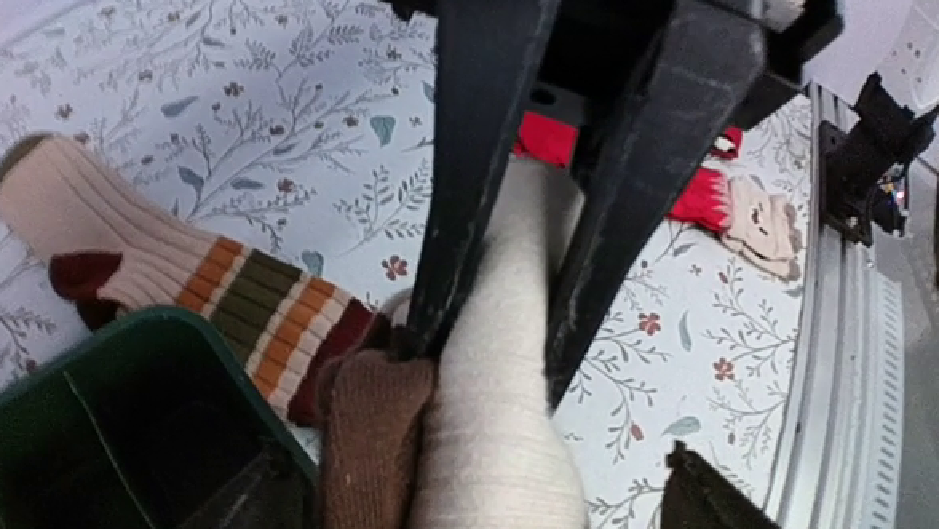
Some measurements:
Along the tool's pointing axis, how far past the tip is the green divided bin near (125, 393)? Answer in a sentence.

Ignoring sideways offset, the green divided bin near (125, 393) is ahead of the fingertips along the gripper's pointing direction by 8.1 cm.

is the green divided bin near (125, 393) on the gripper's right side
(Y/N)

N

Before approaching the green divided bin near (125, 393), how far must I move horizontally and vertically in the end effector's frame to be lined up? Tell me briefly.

Shift 15.8 cm to the left and 7.4 cm down.

